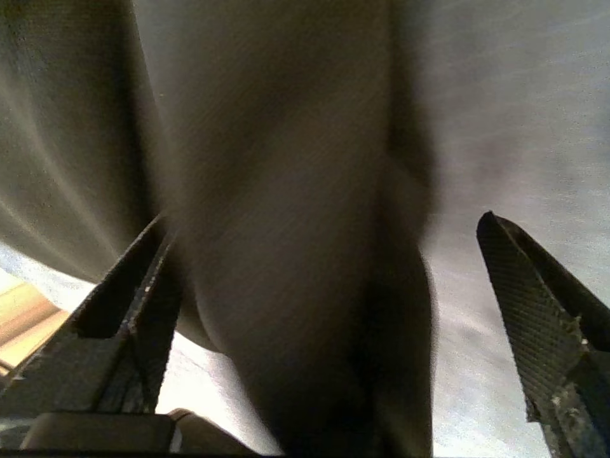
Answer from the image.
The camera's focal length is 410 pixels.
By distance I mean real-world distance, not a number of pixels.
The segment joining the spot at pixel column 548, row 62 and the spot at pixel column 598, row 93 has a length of 1.4 centimetres.
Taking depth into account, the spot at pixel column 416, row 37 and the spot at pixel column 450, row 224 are 6.0 centimetres apart.
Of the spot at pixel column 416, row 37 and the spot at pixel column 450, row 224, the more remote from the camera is the spot at pixel column 450, row 224.
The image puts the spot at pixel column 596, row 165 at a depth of 10.7 centimetres.
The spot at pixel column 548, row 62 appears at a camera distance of 10.3 centimetres.
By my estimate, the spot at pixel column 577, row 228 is 11.6 centimetres from the camera.
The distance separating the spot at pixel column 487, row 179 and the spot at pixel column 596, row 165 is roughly 2.8 centimetres.
